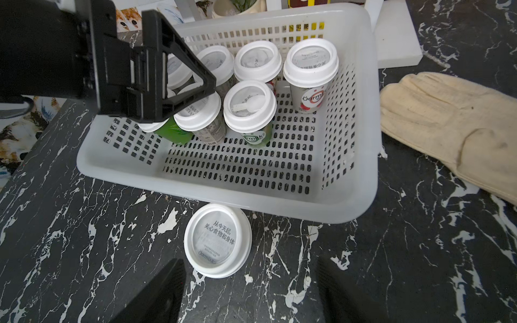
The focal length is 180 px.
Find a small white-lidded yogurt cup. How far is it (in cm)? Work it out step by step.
Position in the image: (218, 231)
Edge pixels: (184, 234), (250, 248)
Apparent size = sqrt((250 - 184)^2 + (248 - 234)^2) = 67 px
True size ≈ 6.9 cm
Depth = focal length * true size / apparent size = 180 * 6.9 / 67 = 18.5 cm
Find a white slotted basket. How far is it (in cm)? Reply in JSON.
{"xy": [309, 177], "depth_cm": 25.9}
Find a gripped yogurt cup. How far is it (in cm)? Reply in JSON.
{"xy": [257, 58], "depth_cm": 27.0}
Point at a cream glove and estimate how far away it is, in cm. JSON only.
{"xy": [446, 116], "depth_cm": 24.5}
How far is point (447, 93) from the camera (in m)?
0.255
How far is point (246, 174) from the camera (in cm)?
28.2
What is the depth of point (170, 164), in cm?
32.5
